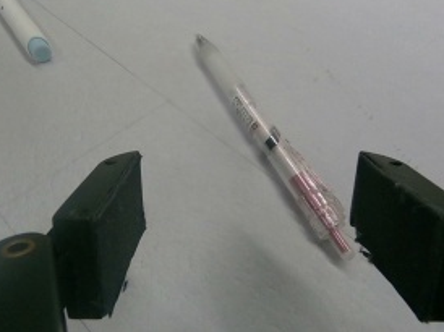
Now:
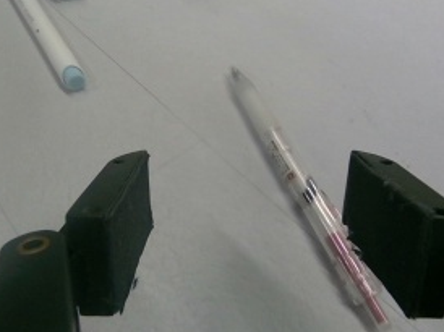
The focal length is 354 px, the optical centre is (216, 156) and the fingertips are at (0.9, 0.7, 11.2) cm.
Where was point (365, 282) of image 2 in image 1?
[327, 215]
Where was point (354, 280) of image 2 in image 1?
[316, 215]
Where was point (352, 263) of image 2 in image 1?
[314, 198]
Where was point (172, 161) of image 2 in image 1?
[139, 120]
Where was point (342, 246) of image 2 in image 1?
[305, 185]
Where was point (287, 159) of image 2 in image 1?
[250, 111]
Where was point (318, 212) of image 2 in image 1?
[281, 157]
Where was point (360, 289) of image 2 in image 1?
[323, 222]
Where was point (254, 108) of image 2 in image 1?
[219, 70]
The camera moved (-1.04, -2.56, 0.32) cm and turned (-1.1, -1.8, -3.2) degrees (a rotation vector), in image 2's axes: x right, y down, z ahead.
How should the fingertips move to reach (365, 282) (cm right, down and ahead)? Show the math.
Match in image 1: (327, 215)
Lens distortion: small
Without the rotation = (327, 215) rotated by (1.1, 1.8, 3.2) degrees = (336, 215)
Parallax in y = 215 - 282 = -67 px
Pixels from centre = 215 - 156 = 59 px
Depth = (focal length * move down - pixels from centre * move ahead) / parallax = (354 * (-2.56) - 59 * 0.32) / (-67) = (-906.24 - 18.88) / (-67) = -925.12 / (-67) = 13.8 cm
Right of the camera = (x - centre x) * depth / focal length = (365 - 216) * 13.8 / 354 = 5.8 cm
Down from the camera = (y - centre y) * depth / focal length = (282 - 156) * 13.8 / 354 = 4.9 cm
Offset = (right, down, depth) - fingertips = (5.8, 4.9, 13.8) - (0.9, 0.7, 11.2) = (4.9, 4.2, 2.6) cm
If I closed now, would that point be between the fingertips? no
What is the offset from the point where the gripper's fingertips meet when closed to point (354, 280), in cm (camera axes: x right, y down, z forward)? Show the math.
Match in image 1: (316, 215)
Lens distortion: small
Without the rotation = (316, 215) rotated by (1.1, 1.8, 3.2) degrees = (324, 214)
Parallax in y = 214 - 280 = -66 px
Pixels from centre = 214 - 156 = 58 px
Depth = (focal length * move down - pixels from centre * move ahead) / parallax = (354 * (-2.56) - 58 * 0.32) / (-66) = (-906.24 - 18.56) / (-66) = -924.8 / (-66) = 14.0 cm
Right of the camera = (x - centre x) * depth / focal length = (354 - 216) * 14.0 / 354 = 5.5 cm
Down from the camera = (y - centre y) * depth / focal length = (280 - 156) * 14.0 / 354 = 4.9 cm
Offset = (right, down, depth) - fingertips = (5.5, 4.9, 14.0) - (0.9, 0.7, 11.2) = (4.6, 4.2, 2.8) cm
If I closed now, would that point be between the fingertips? no
